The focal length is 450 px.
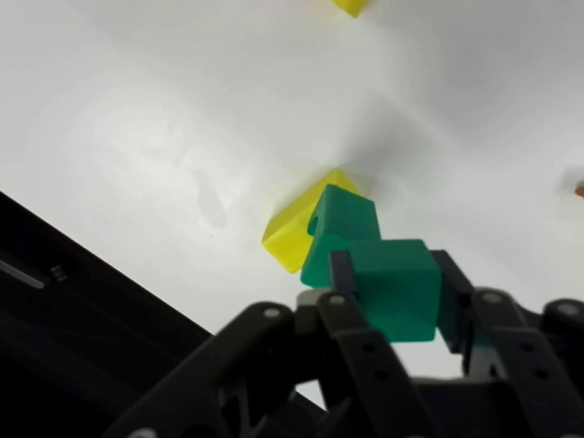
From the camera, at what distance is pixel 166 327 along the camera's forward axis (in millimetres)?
1256

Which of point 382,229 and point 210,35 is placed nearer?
point 210,35

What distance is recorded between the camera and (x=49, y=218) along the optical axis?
0.996 ft

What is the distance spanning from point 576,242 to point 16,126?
0.36 metres

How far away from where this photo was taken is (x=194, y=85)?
0.26m

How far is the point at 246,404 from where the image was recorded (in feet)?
0.34

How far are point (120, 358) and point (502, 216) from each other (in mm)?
1290

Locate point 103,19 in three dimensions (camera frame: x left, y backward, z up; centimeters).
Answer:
(10.3, -24.9, 11.0)

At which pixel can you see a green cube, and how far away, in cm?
(398, 295), 14.9 cm

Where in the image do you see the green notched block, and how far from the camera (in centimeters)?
[344, 225], 20.5 centimeters

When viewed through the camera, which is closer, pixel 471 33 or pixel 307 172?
pixel 471 33

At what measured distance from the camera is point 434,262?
5.97 inches

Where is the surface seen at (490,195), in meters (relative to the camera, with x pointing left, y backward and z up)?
(-0.122, -0.270, 0.014)

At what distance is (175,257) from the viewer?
1.015 ft

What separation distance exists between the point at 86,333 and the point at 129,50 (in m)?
1.23

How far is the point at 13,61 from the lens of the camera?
0.865 ft

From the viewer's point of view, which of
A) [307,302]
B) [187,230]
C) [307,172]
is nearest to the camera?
[307,302]

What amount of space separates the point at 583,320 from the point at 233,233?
219mm

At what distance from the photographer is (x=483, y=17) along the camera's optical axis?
0.23 meters
